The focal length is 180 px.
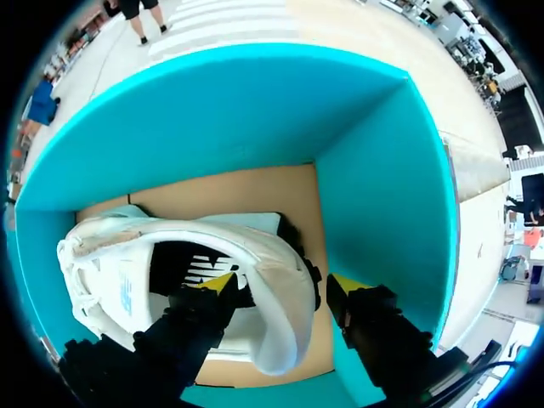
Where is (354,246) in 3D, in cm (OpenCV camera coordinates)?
(5.2, 2.7, 12.1)

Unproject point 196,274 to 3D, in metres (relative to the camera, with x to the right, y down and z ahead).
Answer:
(-0.066, 0.050, 0.118)

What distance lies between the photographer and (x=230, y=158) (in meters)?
0.13

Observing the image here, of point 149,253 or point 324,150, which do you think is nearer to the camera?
point 149,253

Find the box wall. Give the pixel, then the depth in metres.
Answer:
(382,212), 0.086 metres

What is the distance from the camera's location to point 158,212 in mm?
152

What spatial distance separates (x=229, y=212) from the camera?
16.3cm

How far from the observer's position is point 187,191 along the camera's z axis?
0.16m

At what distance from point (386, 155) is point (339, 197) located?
2.49 inches

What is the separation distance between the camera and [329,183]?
149mm

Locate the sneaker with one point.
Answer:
(255, 255)

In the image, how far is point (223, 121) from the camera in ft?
0.24

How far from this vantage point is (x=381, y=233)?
3.52 inches

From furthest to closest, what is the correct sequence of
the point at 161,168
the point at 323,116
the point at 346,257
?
the point at 346,257, the point at 161,168, the point at 323,116

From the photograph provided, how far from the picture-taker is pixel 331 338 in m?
0.17

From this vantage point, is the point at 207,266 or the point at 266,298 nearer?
the point at 266,298

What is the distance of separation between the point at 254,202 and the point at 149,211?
4.56 inches

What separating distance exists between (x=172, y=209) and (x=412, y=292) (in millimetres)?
201

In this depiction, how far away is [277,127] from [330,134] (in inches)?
1.51
